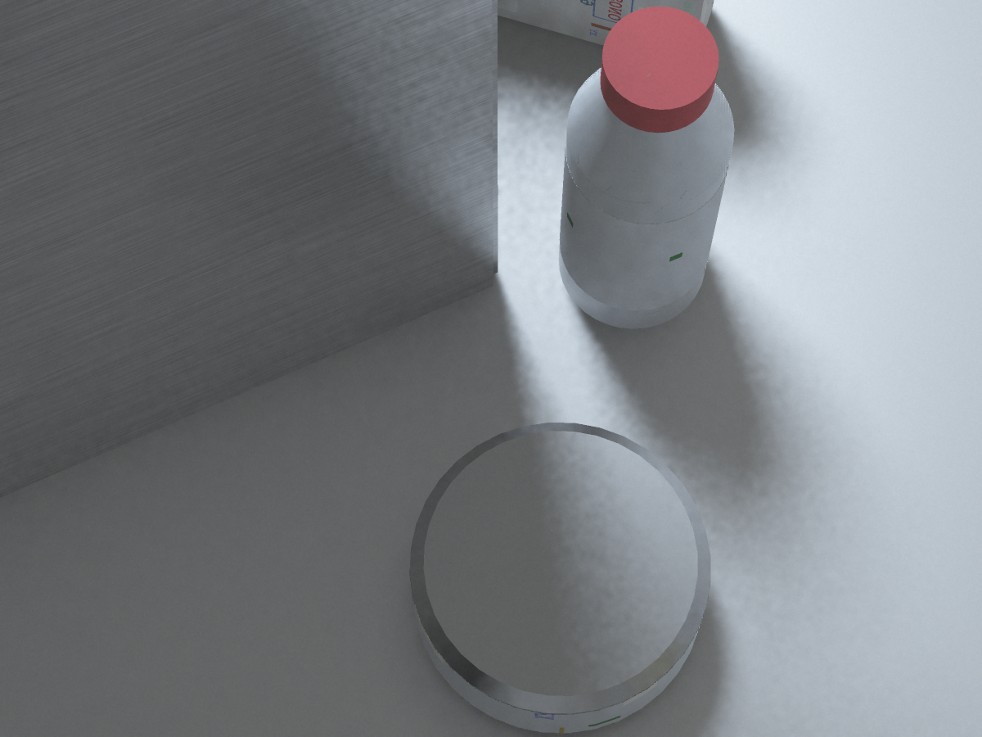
Operator: Compute the depth of the can seen at <559, 576> in camera coordinates. Measure in cm. No need to be exact. Number only.
Robot: 62
Operator: how far away is the bottle seen at <644, 170> from the camera in this shot
Measure in cm. No need to be exact. Number only.
Robot: 59
Operator: Is the gap between the camera and the point at <422, 556> smaller than 30 cm? (Y/N)
Robot: N
Operator: Give the depth of the point at <606, 60> relative to the camera. Measure in cm. No need to be exact. Number only.
Robot: 57
Operator: Am I right that the point at <562, 690> is closer to the camera than the point at <401, 0>, or not? (Y/N)
Robot: N
Operator: I need the actual distance from the can seen at <559, 576> to the bottle seen at <644, 170>, not the on-screen one. Measure in cm. No need to be exact. Number only.
Robot: 12
Operator: Estimate the camera's range to the point at <62, 454>. Measure in cm. No need to be exact. Number only.
Robot: 66
